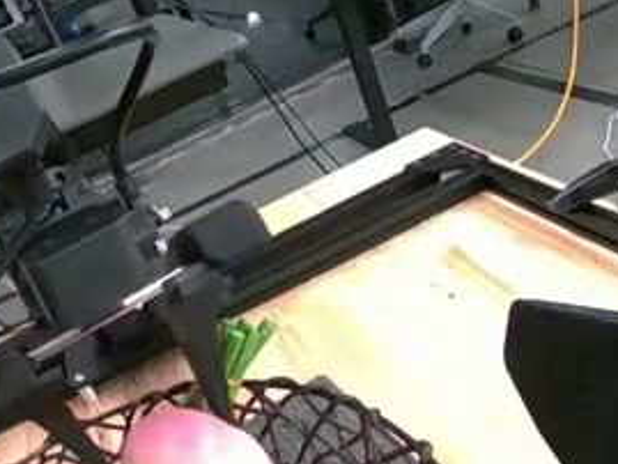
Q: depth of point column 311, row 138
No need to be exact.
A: ~3374 millimeters
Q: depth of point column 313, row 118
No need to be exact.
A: ~3554 millimeters
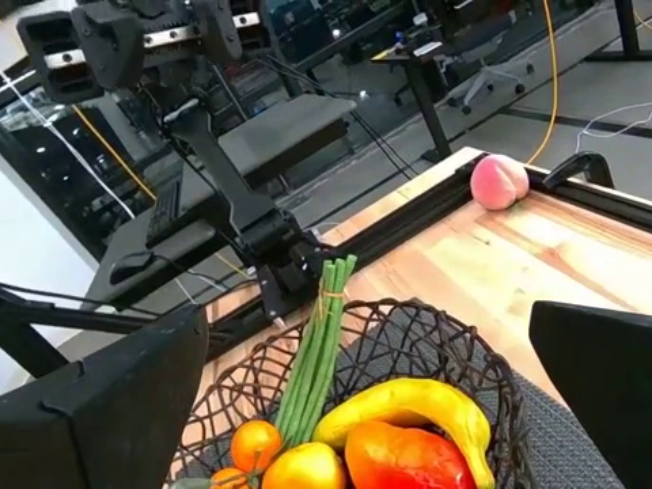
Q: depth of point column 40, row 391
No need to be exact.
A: ~63 millimeters
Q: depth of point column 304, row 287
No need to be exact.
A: ~677 millimeters
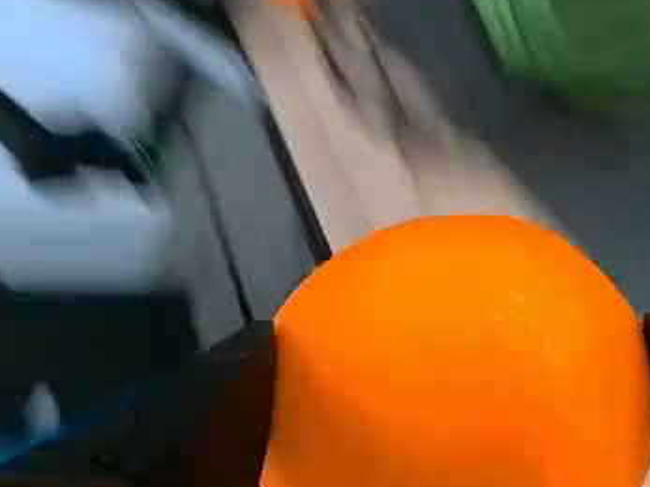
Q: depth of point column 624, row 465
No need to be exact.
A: ~89 millimeters
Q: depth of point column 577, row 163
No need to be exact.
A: ~292 millimeters
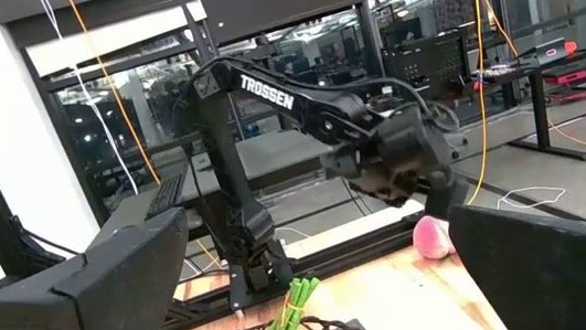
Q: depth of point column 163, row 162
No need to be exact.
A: ~3562 millimeters
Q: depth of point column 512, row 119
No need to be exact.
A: ~4014 millimeters
